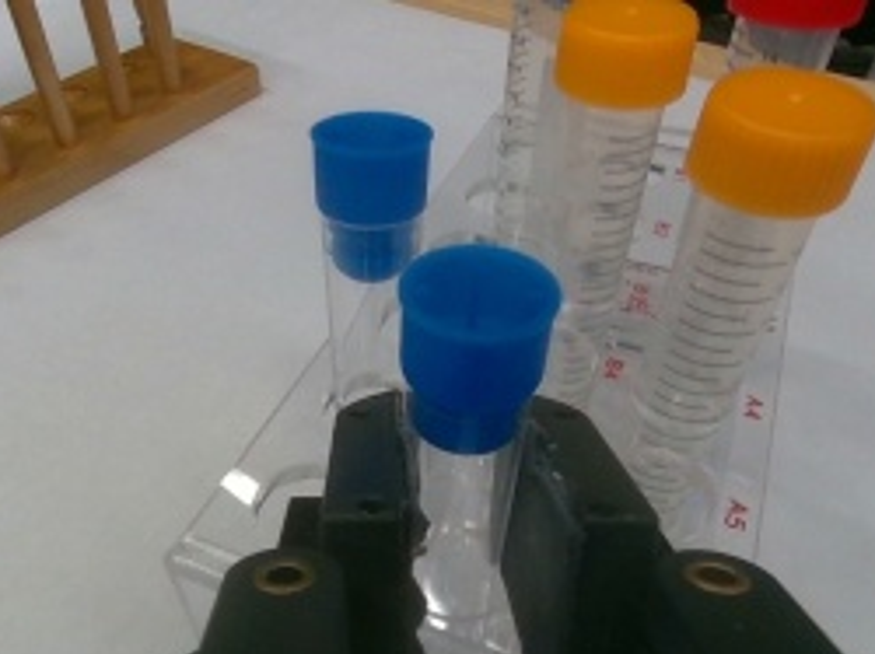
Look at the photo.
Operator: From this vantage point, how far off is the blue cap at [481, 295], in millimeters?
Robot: 67 millimeters
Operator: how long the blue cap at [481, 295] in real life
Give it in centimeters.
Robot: 2.0 centimeters
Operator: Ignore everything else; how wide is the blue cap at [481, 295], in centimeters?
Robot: 1.2 centimeters
